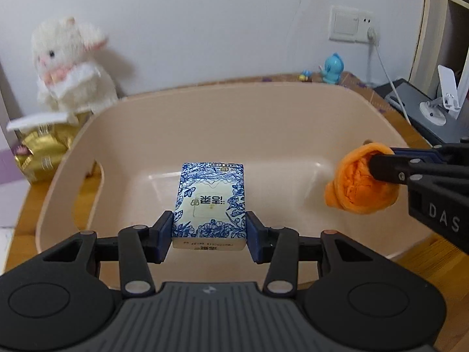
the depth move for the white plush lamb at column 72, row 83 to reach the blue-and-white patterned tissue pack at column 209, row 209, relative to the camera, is closer
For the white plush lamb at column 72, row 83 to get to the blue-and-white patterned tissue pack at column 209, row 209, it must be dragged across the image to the right.
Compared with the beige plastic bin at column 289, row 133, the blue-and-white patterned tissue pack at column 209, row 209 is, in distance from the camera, closer.
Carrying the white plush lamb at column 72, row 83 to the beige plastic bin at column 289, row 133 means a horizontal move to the right in the frame.
